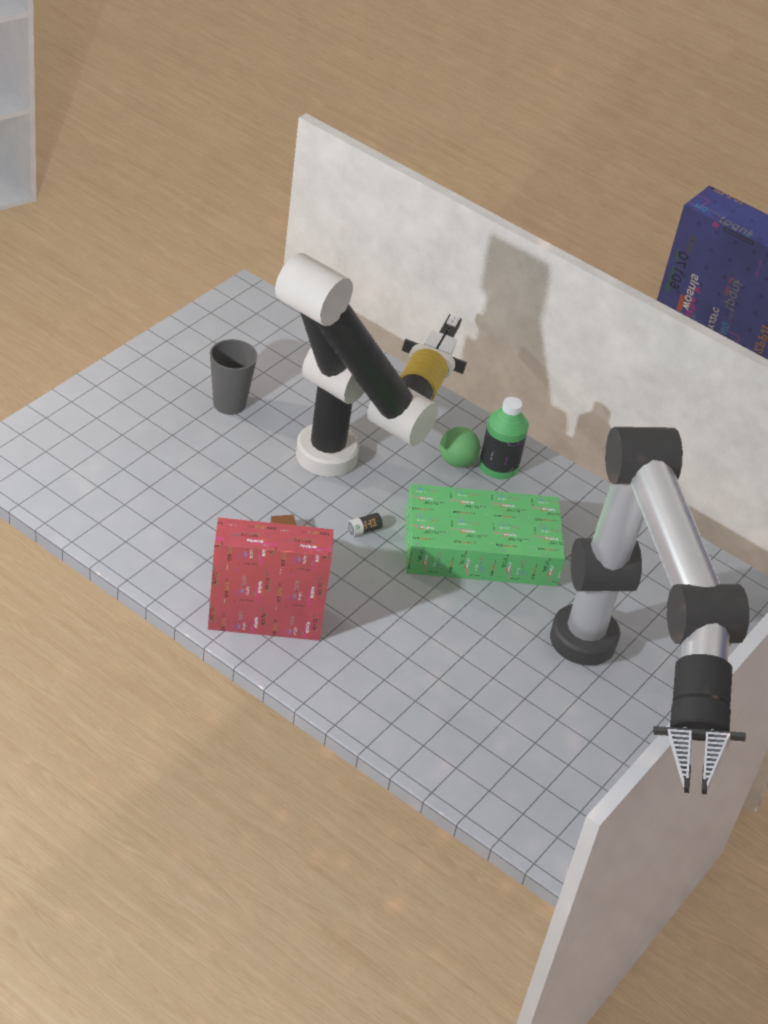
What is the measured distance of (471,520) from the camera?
8.952ft

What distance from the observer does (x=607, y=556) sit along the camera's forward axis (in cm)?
248.9

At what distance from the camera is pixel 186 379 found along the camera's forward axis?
2.981 m

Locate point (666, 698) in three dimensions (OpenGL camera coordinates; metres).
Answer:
(0.414, -0.274, -2.599)

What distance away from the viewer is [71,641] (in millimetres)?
3412

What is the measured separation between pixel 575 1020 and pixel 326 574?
2.915ft

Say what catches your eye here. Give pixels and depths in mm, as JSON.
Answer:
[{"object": "ball", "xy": [459, 446], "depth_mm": 2859}]

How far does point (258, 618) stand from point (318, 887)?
2.362 ft

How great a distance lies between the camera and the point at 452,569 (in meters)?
2.710

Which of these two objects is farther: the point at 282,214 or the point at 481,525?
the point at 282,214

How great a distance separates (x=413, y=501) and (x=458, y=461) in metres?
0.161

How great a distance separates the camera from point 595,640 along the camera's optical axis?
2.617m

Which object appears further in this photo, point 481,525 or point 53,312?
point 53,312

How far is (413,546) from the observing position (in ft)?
8.777

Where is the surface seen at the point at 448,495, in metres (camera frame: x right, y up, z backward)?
(0.101, 0.026, -2.763)

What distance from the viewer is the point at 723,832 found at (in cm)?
311.5

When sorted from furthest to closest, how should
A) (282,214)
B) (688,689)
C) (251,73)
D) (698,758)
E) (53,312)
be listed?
1. (251,73)
2. (282,214)
3. (53,312)
4. (698,758)
5. (688,689)

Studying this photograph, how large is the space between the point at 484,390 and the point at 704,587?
1.011 metres
